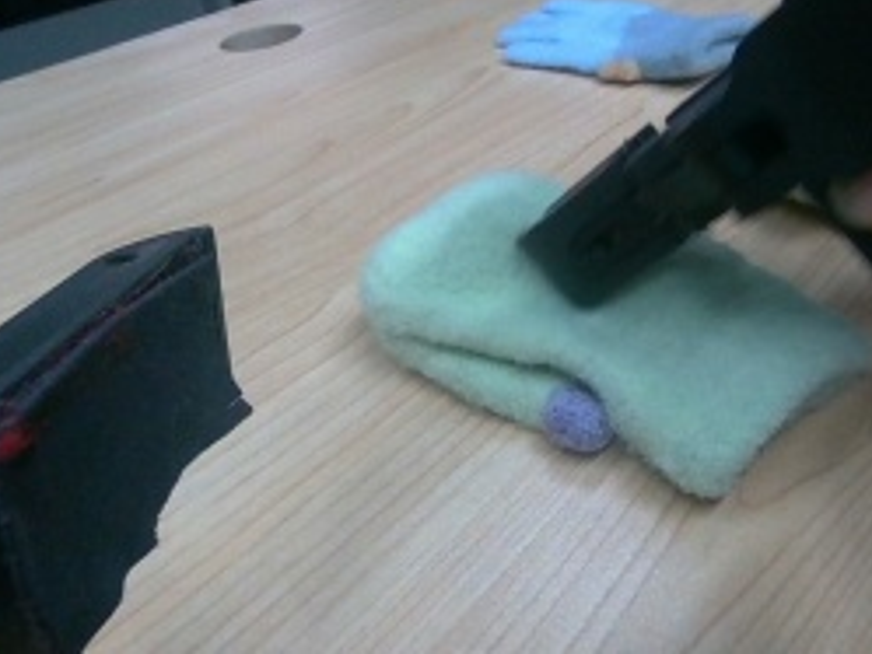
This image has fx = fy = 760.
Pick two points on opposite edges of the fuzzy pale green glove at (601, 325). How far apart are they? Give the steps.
True size ≈ 10.5 cm
Edges: (397, 231), (795, 415)
Size in pixels = √((795 − 397)² + (415 − 231)²) = 438 px
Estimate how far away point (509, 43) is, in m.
0.390
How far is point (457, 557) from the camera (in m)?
0.149
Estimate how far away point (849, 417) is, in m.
0.168
